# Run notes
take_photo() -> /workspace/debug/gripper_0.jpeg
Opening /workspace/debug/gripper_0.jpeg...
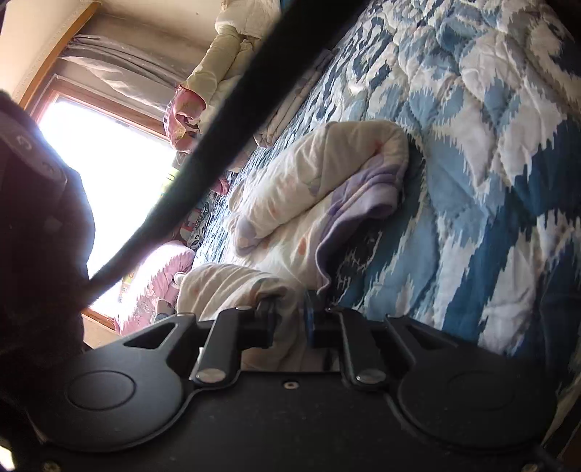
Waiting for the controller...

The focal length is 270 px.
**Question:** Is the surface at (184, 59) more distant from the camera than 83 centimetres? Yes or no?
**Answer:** Yes.

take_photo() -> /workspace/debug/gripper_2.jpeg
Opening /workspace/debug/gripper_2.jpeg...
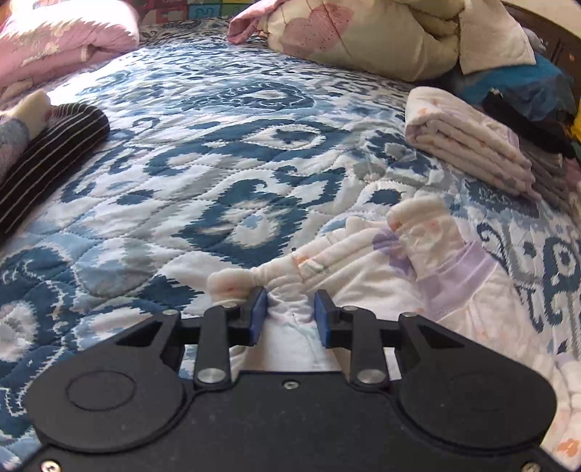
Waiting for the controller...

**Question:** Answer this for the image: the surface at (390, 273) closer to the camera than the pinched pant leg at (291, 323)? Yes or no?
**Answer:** No.

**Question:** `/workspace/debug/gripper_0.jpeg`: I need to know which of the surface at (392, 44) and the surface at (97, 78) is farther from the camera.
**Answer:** In terms of distance to the camera, between the surface at (392, 44) and the surface at (97, 78) the larger belongs to the surface at (97, 78).

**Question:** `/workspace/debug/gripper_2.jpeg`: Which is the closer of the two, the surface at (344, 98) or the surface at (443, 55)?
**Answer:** Comparing how far the surface at (344, 98) and the surface at (443, 55) are from the camera, the nearer is the surface at (344, 98).

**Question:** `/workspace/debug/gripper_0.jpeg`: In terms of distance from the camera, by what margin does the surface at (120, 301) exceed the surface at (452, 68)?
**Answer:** From the camera, the surface at (120, 301) is more distant than the surface at (452, 68) by 148 centimetres.

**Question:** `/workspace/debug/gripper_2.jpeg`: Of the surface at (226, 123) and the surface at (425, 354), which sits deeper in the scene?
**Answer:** From the camera's viewpoint, the farther of the surface at (226, 123) and the surface at (425, 354) is the surface at (226, 123).

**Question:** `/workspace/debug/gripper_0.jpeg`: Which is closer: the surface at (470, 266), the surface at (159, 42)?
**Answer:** Comparing the surface at (470, 266) and the surface at (159, 42), the smaller distance from the camera belongs to the surface at (470, 266).

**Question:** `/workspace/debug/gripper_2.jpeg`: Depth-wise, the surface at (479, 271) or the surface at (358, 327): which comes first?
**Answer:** Looking at the surface at (479, 271) and the surface at (358, 327), what sits nearer the lens is the surface at (358, 327).

